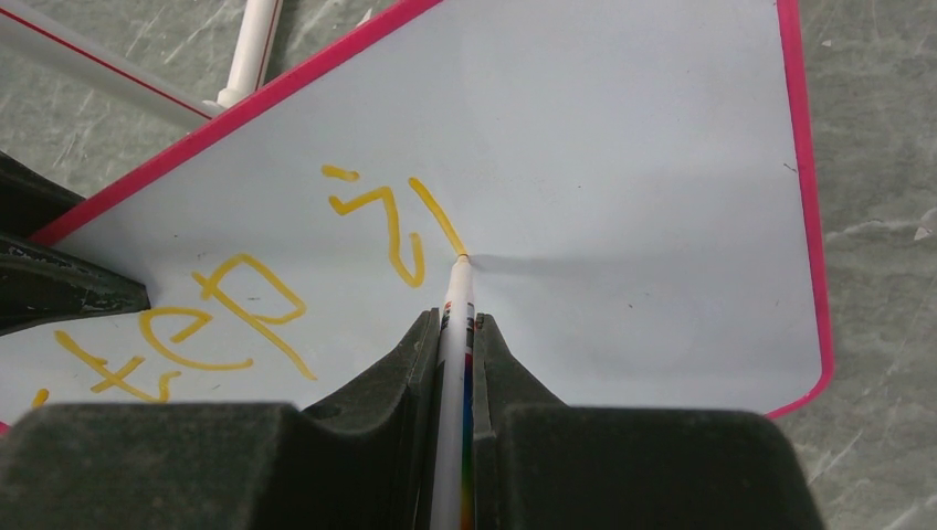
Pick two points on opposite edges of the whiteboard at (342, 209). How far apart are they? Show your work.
Physical size ≈ 27.1 cm
Edge pixels: (68, 213), (815, 203)
Size in pixels = √((815 - 68)² + (213 - 203)²) = 747 px
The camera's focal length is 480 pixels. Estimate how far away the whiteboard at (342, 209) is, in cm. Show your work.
Distance = focal length × physical size / size in pixels = 480 × 27.1 / 747 = 17.4 cm
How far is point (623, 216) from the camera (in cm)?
18.1
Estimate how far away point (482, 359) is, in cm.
9.8
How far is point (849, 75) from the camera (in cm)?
30.5
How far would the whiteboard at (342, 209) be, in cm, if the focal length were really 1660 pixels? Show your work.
Distance = focal length × physical size / size in pixels = 1660 × 27.1 / 747 = 60.2 cm
